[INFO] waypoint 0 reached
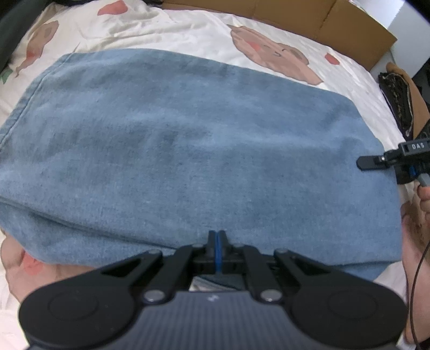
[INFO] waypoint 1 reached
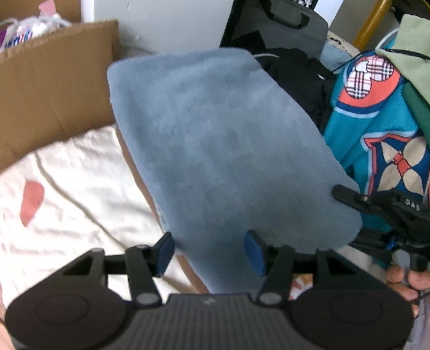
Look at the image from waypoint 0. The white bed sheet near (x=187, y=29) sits 11.7 inches from the camera.
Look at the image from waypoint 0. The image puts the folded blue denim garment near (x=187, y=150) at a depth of 6.7 inches.
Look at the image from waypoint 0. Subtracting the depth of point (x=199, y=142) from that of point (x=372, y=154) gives 2.0 inches.
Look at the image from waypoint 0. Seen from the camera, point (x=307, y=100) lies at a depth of 9.7 inches.
